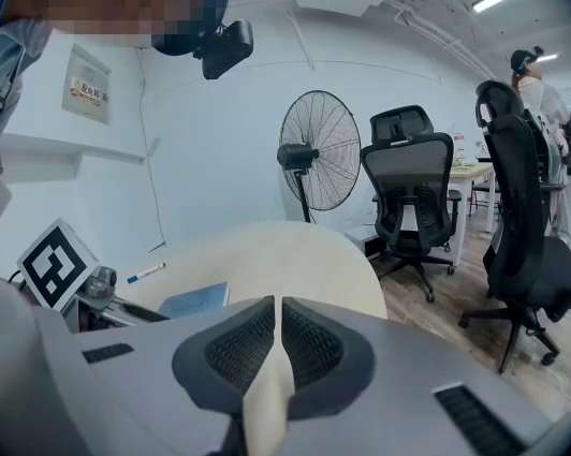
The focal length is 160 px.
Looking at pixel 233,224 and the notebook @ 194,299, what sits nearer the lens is the notebook @ 194,299.
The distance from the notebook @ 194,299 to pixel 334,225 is 167 cm.
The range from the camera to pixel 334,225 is 178 cm.
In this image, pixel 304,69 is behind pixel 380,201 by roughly 24 cm.
